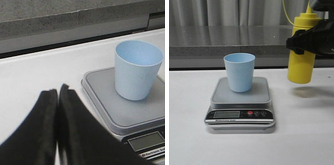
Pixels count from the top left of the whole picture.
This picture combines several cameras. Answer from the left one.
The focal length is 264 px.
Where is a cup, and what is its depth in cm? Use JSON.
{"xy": [136, 68], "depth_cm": 41.2}
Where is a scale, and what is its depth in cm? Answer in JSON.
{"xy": [144, 109], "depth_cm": 43.7}
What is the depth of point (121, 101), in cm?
45.1
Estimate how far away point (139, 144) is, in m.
0.398
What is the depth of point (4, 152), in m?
0.070
